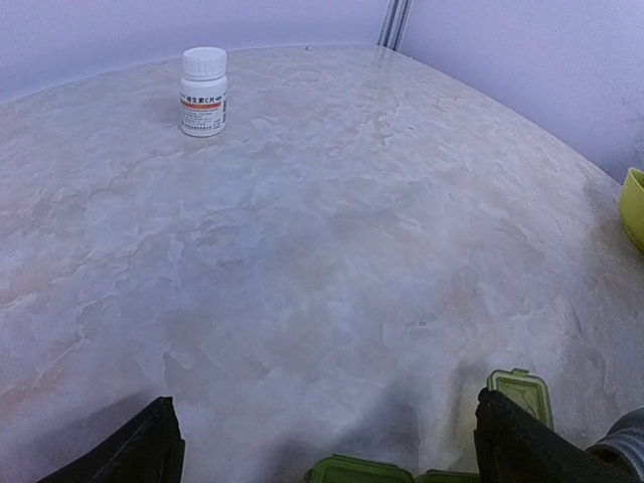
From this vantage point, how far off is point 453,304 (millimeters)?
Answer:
Around 164 millimeters
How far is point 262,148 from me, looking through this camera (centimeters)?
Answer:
Around 23.4 centimeters
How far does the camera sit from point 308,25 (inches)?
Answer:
Around 19.6 inches
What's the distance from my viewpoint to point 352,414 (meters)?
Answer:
Around 0.117 meters
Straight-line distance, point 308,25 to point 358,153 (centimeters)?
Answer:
Around 37.7 centimeters
